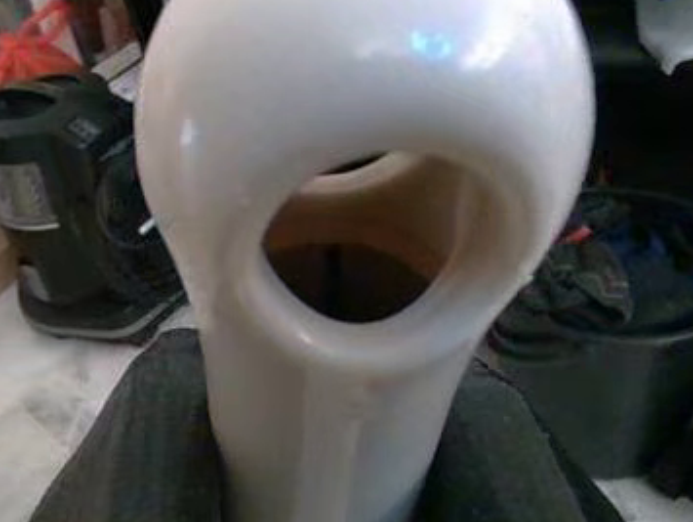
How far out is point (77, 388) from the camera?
4.003 feet

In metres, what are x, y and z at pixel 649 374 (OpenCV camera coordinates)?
(0.326, 0.124, 0.901)

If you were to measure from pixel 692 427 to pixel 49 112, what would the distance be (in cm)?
97.6

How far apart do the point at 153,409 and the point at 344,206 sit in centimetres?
2.6

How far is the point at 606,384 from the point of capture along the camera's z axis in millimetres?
910

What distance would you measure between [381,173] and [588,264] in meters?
0.919

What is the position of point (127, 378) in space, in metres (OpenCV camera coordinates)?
(-0.022, 0.012, 0.077)

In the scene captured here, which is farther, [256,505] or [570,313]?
[570,313]

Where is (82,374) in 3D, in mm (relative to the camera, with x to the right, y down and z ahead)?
(-429, 184, 1244)

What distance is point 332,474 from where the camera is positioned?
66 millimetres

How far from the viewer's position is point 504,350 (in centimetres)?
94.4

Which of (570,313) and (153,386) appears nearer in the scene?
(153,386)

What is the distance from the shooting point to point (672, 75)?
925 mm

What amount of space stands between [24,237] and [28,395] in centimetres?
25.5

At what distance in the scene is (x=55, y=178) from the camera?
1154mm

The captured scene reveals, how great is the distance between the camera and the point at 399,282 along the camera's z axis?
0.220 ft

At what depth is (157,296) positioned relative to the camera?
1251 millimetres

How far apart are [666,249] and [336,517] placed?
985 mm

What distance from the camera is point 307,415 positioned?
0.203 feet
